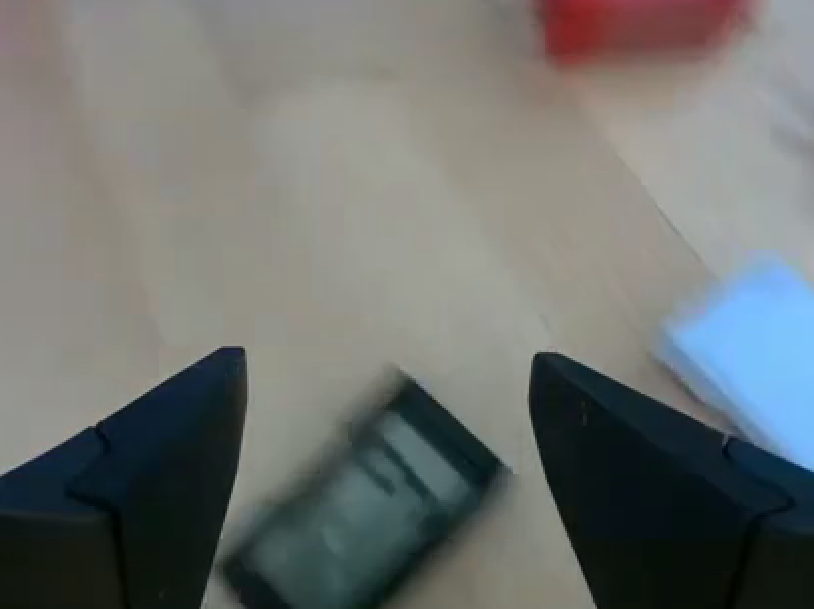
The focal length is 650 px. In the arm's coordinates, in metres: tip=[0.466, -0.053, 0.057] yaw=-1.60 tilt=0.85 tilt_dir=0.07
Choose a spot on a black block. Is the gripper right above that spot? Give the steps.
Black block: at (366, 513)
Spot straight below the gripper: (394, 443)
Gap right in the picture ≈ -0.008 m
Gap up in the picture ≈ -0.015 m
Picture right, in the arm's axes = (cos(yaw), sin(yaw)) = (cos(-1.60), sin(-1.60)) = (-0.029, -1.000)
Picture up, in the arm's axes = (-sin(yaw), cos(yaw)) = (1.000, -0.029)
Move = gap right · picture right + gap up · picture up = -0.008 · (-0.029, -1.000) + (-0.015) · (1.000, -0.029) = (-0.015, 0.008) m
New position = tip + move = (0.466, -0.053) + (-0.015, 0.008) = (0.451, -0.045) m
Length of the move = √((-0.015)² + 0.008²) = 0.017 m
Lined up (within 0.02 m)? 0.017 < 0.02, so yes
